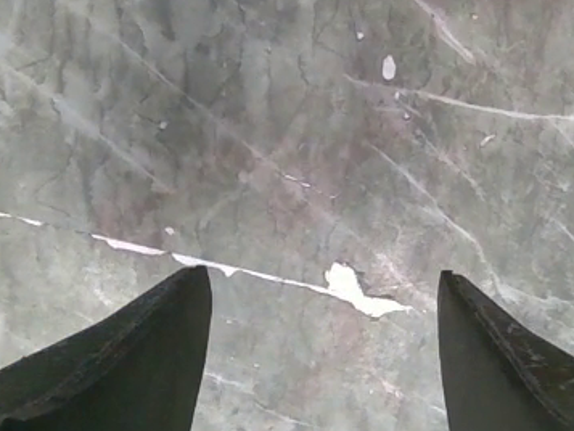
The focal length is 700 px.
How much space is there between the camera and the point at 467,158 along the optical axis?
258mm

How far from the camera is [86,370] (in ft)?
0.303

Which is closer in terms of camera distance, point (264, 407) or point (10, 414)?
point (10, 414)

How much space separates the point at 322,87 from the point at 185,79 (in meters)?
0.047

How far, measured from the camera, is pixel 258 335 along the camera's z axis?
0.257m

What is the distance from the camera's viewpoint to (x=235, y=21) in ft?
0.785

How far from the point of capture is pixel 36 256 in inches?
9.54

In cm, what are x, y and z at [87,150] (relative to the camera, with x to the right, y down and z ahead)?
(-6.6, -2.2, 23.9)

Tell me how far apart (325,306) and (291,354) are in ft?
0.072

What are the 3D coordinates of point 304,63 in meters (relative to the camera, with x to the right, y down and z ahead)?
(0.007, -0.053, 0.244)

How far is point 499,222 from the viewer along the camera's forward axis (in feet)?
0.863

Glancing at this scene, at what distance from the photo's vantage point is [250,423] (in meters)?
0.261

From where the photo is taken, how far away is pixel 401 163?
10.01 inches

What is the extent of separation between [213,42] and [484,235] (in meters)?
0.124

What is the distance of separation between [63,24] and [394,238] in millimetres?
136

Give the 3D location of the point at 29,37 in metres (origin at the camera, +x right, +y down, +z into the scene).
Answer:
(-0.083, -0.058, 0.232)

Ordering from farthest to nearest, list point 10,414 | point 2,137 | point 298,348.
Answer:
1. point 298,348
2. point 2,137
3. point 10,414

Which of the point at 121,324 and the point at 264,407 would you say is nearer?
the point at 121,324

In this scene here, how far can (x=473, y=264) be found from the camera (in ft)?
0.866

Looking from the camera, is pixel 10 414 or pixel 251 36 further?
pixel 251 36

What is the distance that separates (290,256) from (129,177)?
2.46 inches

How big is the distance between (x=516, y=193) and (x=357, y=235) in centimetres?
6.5

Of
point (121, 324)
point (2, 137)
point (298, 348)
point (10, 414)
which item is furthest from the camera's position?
point (298, 348)
